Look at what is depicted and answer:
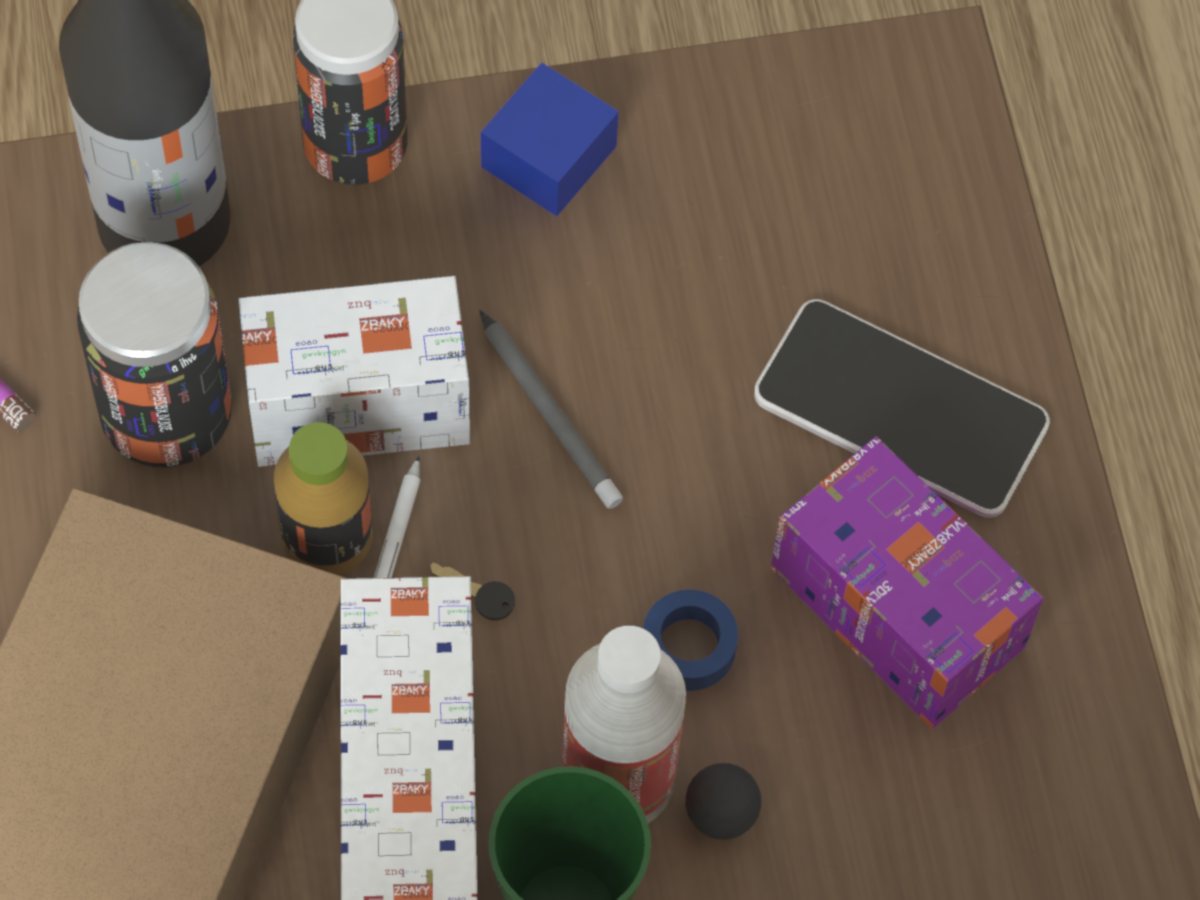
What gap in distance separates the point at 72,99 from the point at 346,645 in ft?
1.10

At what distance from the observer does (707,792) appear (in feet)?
5.80

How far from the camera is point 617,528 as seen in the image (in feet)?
6.14

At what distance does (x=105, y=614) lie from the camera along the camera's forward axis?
1.76m

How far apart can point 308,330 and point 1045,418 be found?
41.1cm

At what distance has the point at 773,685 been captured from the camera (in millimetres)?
1835

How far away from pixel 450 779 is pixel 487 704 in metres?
0.17

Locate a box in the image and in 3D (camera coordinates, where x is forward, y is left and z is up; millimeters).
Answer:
[904, 581], at (1787, -159, -69)

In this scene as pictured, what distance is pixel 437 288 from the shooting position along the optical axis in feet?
6.04

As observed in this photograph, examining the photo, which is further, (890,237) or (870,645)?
(890,237)

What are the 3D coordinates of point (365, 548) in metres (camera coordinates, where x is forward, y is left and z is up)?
(1.852, 0.127, -0.053)

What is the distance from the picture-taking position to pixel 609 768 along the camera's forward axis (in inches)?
67.46

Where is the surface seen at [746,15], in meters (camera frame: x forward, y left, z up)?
(3.110, -0.133, 0.394)

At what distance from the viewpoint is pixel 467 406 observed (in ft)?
6.06

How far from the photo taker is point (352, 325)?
1830 mm

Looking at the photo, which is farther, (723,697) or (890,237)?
(890,237)

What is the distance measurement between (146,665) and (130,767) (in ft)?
0.18
